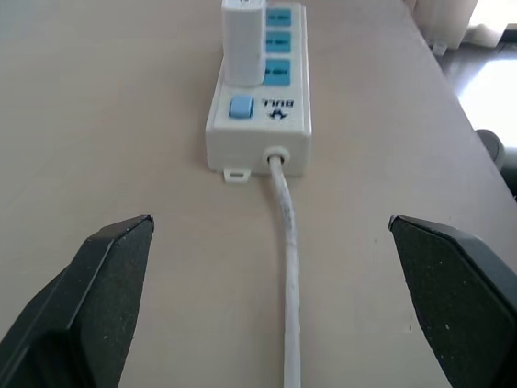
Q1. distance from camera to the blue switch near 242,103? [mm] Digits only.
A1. 205

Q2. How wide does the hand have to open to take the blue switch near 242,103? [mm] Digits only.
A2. 13

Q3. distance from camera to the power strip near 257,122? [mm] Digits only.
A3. 198

